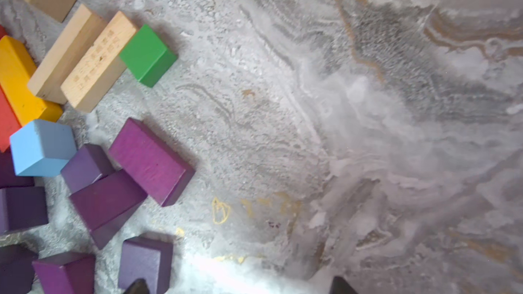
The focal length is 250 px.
1. A robot computes the horizontal offset from the light blue block @ x=43, y=148 to the purple brick @ x=155, y=166 in image pixels, with x increasing rightward. Is that offset negative or positive?
Positive.
2. From the camera's view, which side of the purple brick @ x=155, y=166 should you push, left or right, to slide it toward the light blue block @ x=43, y=148?
Right.
3. In a y-up frame laid over the photo, is the y component of the offset vector from the tan block @ x=85, y=27 toward the purple cube @ x=0, y=277 negative or positive?
Negative.
4. Should I tell a person facing the camera to turn to their left from the tan block @ x=85, y=27 to find the purple cube @ x=0, y=277?
No.
5. If you push the tan block @ x=85, y=27 toward the centre of the photo, on which side of it are you, right or left?
Left.
